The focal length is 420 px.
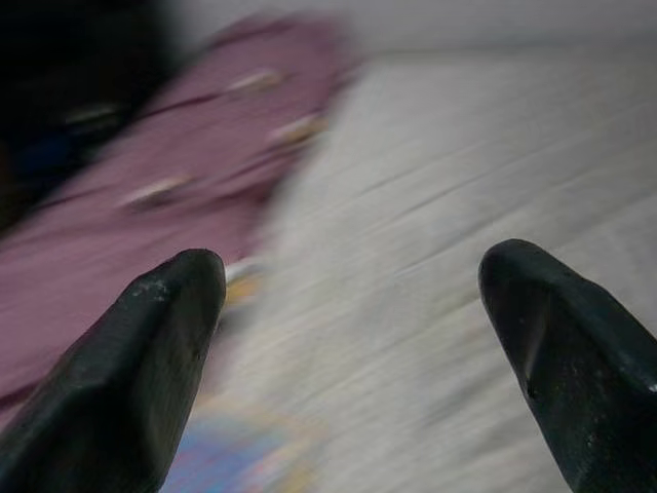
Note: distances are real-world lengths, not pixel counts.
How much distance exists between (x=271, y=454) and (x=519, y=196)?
521 mm

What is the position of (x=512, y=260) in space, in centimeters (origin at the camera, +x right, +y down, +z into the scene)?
(3.9, 0.3, 8.9)

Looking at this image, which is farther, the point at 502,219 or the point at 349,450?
the point at 502,219

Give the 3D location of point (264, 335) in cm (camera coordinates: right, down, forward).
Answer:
(-8.0, 10.5, 50.3)

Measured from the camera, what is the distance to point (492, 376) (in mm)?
423

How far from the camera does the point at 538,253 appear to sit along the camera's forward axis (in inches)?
3.48

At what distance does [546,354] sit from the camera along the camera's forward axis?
0.247ft

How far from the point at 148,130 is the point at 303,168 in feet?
1.336

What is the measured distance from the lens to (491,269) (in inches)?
3.80

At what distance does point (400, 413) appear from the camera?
0.405m

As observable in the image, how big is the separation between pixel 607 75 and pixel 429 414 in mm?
969

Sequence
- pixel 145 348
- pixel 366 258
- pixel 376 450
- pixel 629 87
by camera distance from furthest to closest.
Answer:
1. pixel 629 87
2. pixel 366 258
3. pixel 376 450
4. pixel 145 348

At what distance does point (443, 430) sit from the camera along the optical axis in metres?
0.387

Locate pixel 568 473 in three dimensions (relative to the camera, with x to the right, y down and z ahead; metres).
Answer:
(0.040, 0.038, 0.070)

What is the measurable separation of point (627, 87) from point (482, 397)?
87.1 centimetres

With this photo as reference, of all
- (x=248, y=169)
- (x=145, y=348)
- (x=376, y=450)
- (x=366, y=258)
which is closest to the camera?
(x=145, y=348)

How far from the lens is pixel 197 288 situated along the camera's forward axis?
8.5 centimetres

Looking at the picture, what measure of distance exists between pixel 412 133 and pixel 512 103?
0.252 metres

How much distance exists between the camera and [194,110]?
1001mm

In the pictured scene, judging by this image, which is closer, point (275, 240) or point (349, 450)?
point (349, 450)

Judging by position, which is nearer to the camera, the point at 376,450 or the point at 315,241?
the point at 376,450

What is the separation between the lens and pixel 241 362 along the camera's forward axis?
0.478 metres

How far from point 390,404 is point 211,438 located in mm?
175
